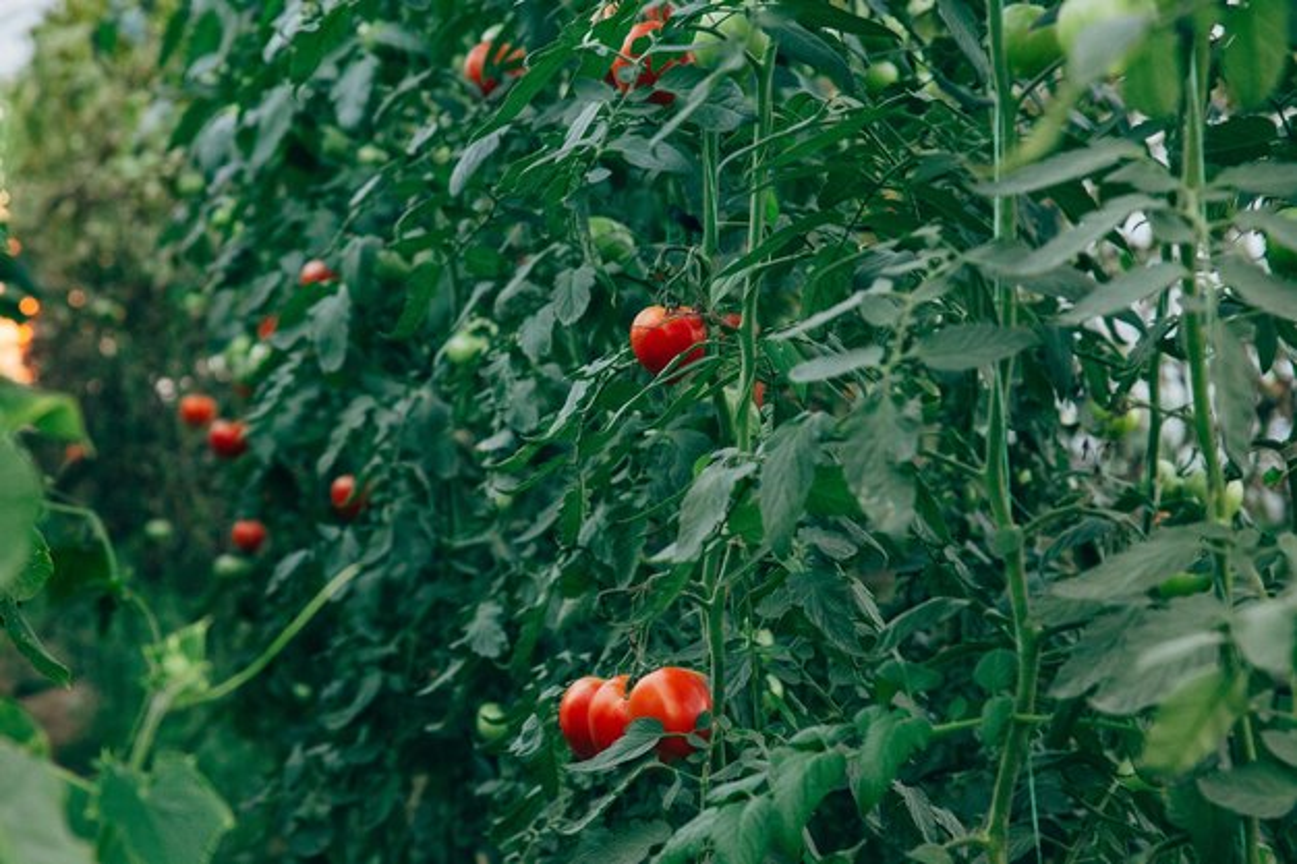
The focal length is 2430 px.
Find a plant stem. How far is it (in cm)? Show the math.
Pixel: (755, 239)
Edges: (742, 450), (771, 40)
Span in the image = sqrt((771 - 742)^2 + (450 - 40)^2) = 411 px
Physical span ≈ 31.9 cm
Depth = focal length * physical span / span in the image = 2430 * 31.9 / 411 = 188.6 cm
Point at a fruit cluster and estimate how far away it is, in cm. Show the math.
Pixel: (645, 701)
Edges: (560, 717), (709, 703)
Span in the image = sqrt((709 - 560)^2 + (717 - 703)^2) = 150 px
Physical span ≈ 12.0 cm
Depth = focal length * physical span / span in the image = 2430 * 12.0 / 150 = 194.4 cm
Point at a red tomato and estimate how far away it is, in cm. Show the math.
Pixel: (672, 705)
Edges: (664, 668), (682, 757)
Span in the image = sqrt((682 - 664)^2 + (757 - 668)^2) = 91 px
Physical span ≈ 7.2 cm
Depth = focal length * physical span / span in the image = 2430 * 7.2 / 91 = 192.3 cm
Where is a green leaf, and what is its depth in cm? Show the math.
Pixel: (1061, 241)
Edges: (991, 270), (1155, 202)
Span in the image = sqrt((1155 - 991)^2 + (270 - 202)^2) = 178 px
Physical span ≈ 10.8 cm
Depth = focal length * physical span / span in the image = 2430 * 10.8 / 178 = 147.4 cm
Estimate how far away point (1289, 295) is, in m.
1.465
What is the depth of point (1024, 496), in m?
2.632
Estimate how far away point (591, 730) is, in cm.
197.9
